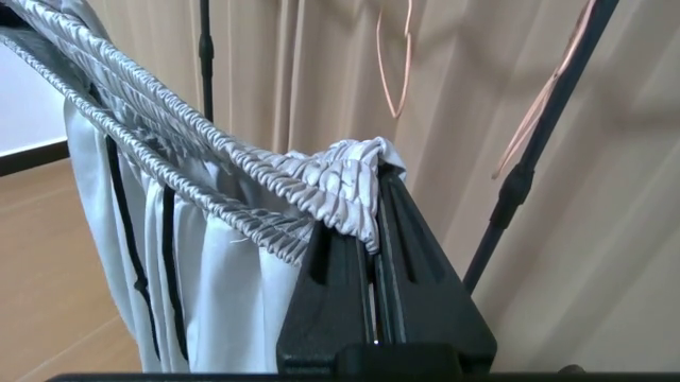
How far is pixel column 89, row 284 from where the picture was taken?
approx. 116.7cm
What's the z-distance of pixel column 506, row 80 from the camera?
approx. 59.3cm
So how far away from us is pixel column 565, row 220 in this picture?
approx. 64.0cm
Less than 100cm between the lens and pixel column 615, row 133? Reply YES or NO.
YES
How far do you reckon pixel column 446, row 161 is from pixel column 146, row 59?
approx. 98.8cm
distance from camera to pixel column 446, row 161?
approx. 71.9cm
